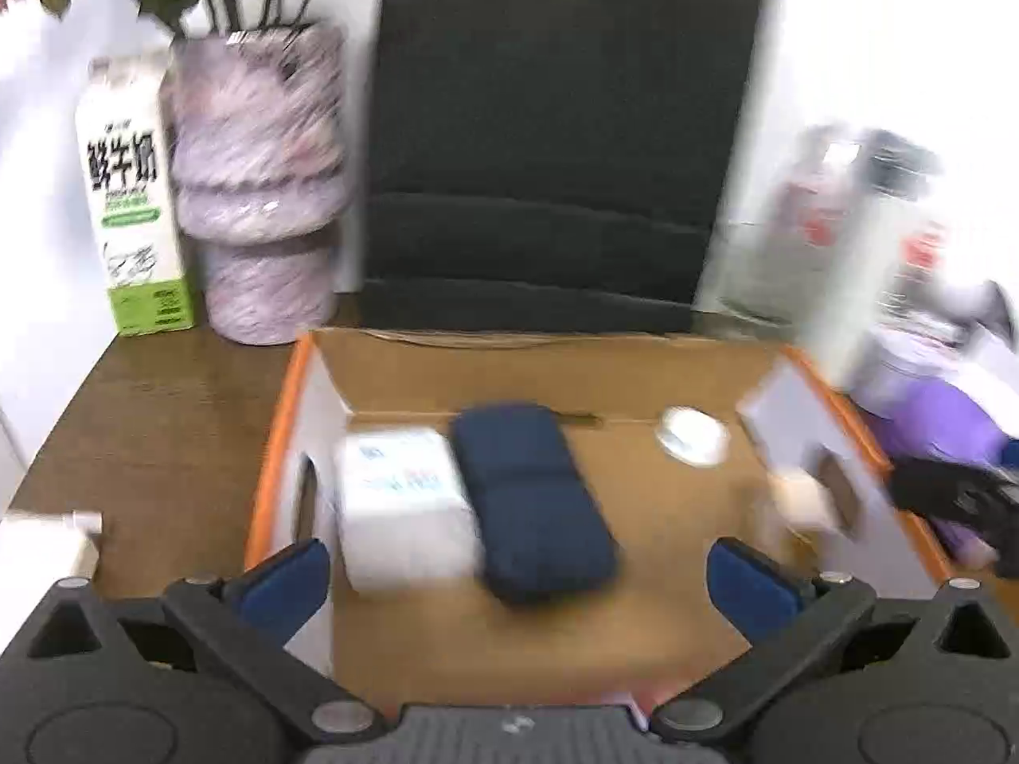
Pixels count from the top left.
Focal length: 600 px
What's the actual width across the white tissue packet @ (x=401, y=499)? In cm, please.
My estimate is 6.3 centimeters.
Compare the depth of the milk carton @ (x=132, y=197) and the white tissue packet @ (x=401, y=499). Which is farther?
I'd go with the milk carton.
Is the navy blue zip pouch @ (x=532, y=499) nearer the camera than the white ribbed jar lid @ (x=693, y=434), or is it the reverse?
The navy blue zip pouch is the nearer one.
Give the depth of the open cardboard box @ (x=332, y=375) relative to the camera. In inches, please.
Roughly 13.9 inches.
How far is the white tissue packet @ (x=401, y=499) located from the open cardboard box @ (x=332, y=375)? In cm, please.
My estimate is 11.0 centimeters.
